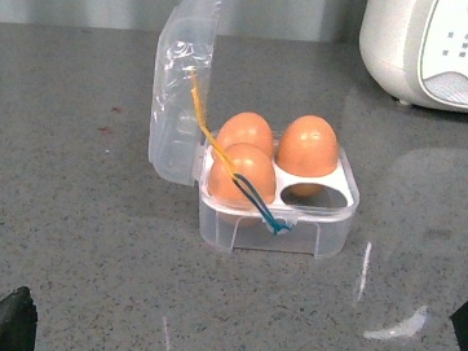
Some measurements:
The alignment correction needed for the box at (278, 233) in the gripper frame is 38 millimeters to the right and 102 millimeters down.
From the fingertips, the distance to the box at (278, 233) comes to 209 millimeters.
